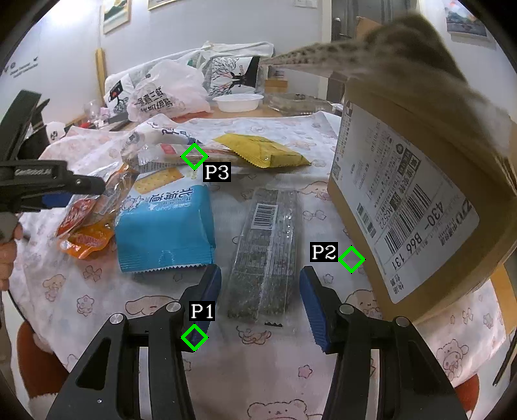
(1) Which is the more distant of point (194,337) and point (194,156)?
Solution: point (194,156)
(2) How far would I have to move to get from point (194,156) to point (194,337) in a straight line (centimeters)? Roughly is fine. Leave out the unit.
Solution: 14
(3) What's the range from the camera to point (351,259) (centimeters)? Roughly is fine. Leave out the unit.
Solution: 14
